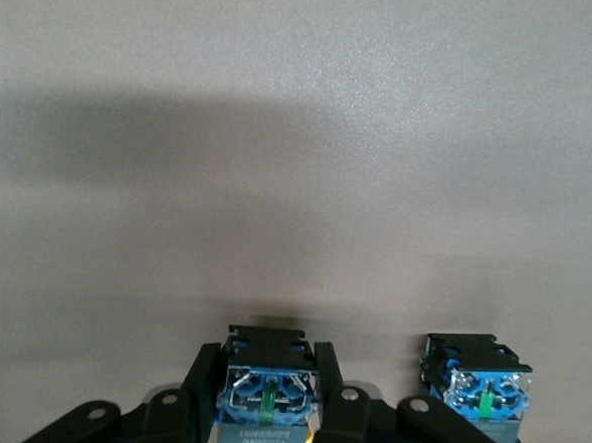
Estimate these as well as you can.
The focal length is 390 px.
distance camera the button at 267,396
In inches, please. No need to be exact. Answer: 5 inches
Tell me how far into the scene the point at 460,342 sits, measured from the camera. In inches, please. No need to be exact. Answer: 7 inches
Order the point at 23,387 and the point at 35,179 by distance to the camera: which is closest? Answer: the point at 35,179
What is the true 3D distance from the point at 460,342 to the button at 267,396 in inches? No need to be exact. Answer: 4 inches
